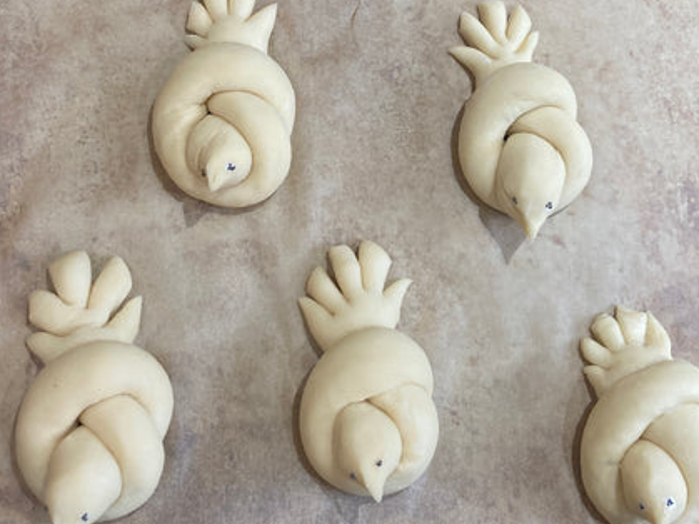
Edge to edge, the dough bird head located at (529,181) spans 29mm.
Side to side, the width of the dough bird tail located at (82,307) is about 50mm.
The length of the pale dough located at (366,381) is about 106mm.
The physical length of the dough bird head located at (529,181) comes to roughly 46mm.
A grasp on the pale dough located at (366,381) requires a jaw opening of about 52mm.
